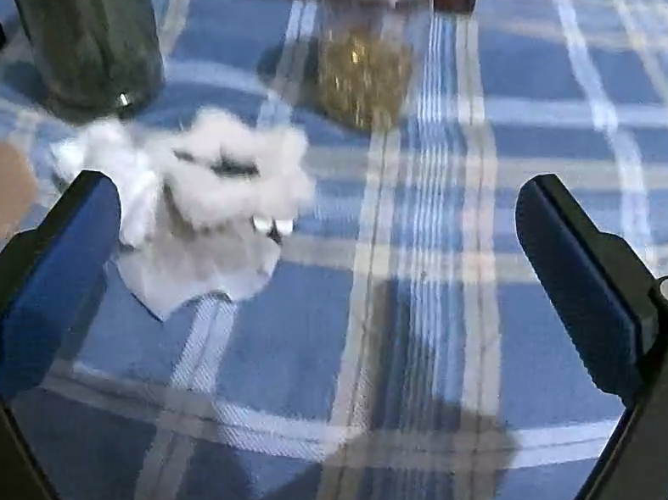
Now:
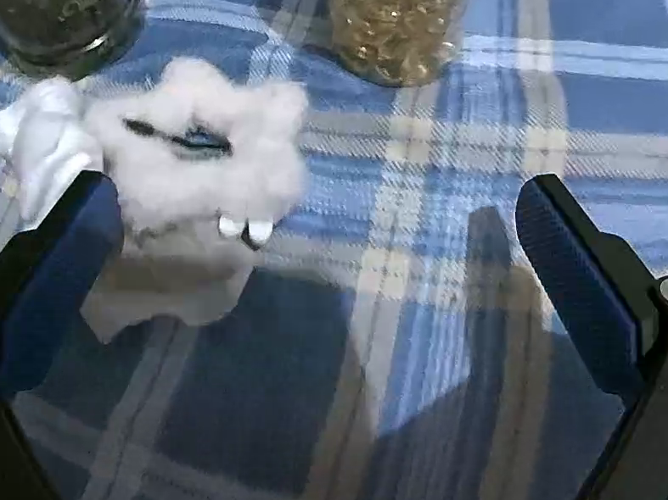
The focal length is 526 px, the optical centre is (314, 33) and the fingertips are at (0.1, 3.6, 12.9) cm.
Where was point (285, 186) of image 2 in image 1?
[303, 196]
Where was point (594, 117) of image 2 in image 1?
[517, 152]
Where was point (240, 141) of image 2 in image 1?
[264, 166]
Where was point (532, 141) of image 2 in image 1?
[471, 169]
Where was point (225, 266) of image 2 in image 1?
[258, 254]
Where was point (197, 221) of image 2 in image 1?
[236, 222]
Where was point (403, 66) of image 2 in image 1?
[374, 117]
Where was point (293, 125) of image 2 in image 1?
[300, 156]
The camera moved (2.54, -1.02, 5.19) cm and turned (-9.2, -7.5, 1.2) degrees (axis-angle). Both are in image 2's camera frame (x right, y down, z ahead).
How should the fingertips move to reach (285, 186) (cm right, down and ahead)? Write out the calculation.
Match in image 1: (303, 196)
Lens distortion: small
Corrected for the turn = (303, 196) rotated by (9.2, 7.5, -1.2) degrees = (374, 107)
Disparity in x = 374 − 285 = 89 px
Pixels from centre = 374 − 314 = 60 px
Depth = (focal length × move right − pixels from centre × move ahead) / disparity = (526 × 2.54 − 60 × 5.19) / 89 = (1336.04 − 311.4) / 89 = 1024.64 / 89 = 11.5 cm
Right of the camera = (x − centre x) × depth / focal length = (285 − 314) × 11.5 / 526 = -0.6 cm
Down from the camera = (y − centre y) × depth / focal length = (186 − 33) × 11.5 / 526 = 3.3 cm
Offset = (right, down, depth) − fingertips = (-0.6, 3.3, 11.5) − (0.1, 3.6, 12.9) = (-0.7, -0.3, -1.4) cm
Would closing now pinch that exact spot? yes
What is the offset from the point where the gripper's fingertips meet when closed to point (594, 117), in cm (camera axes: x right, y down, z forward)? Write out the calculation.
Match in image 1: (517, 152)
Lens distortion: noticeable, but triangulation still works here
Corrected for the turn = (517, 152) rotated by (9.2, 7.5, -1.2) degrees = (597, 65)
Disparity in y = 65 − 117 = -52 px
Pixels from centre = 65 − 33 = 32 px
Depth = (focal length × move down − pixels from centre × move ahead) / disparity = (526 × (-1.02) − 32 × 5.19) / (-52) = (-536.52 − 166.08) / (-52) = -702.6 / (-52) = 13.5 cm
Right of the camera ≈ 8.1 cm
Down from the camera ≈ 2.4 cm
Offset = (right, down, depth) − fingertips = (8.1, 2.4, 13.5) − (0.1, 3.6, 12.9) = (8.0, -1.2, 0.6) cm
Would closing now pinch that exact spot? no
